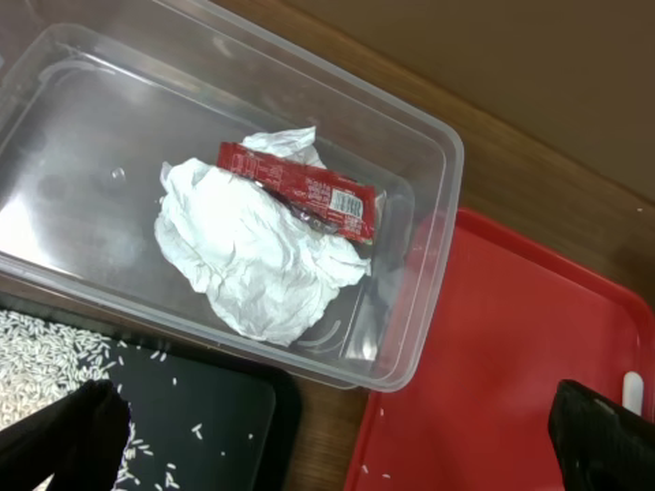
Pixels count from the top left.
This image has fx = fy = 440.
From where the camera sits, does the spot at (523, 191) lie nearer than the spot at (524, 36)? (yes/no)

no

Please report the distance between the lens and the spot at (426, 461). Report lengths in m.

0.351 m

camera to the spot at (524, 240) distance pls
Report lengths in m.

0.415 m

